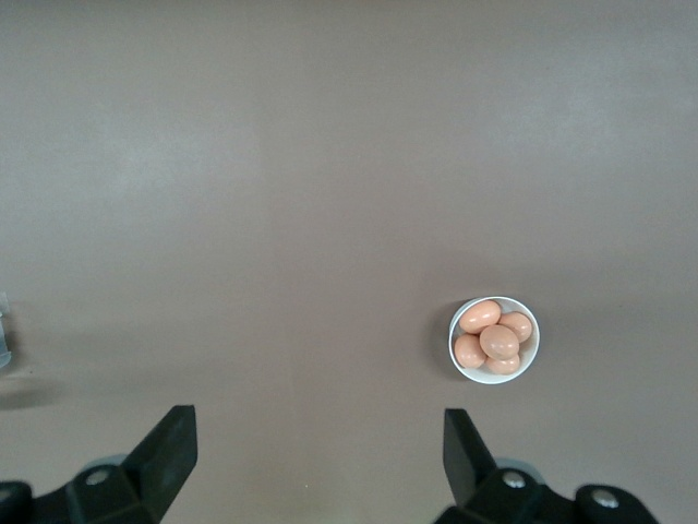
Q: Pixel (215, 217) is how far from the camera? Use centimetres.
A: 56.3 cm.
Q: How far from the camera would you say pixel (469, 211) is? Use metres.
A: 0.565 m.
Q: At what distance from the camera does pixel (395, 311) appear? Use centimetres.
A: 58.6 cm.
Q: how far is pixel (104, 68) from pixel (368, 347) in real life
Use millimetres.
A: 502 mm.
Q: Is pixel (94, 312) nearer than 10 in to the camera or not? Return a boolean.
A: False
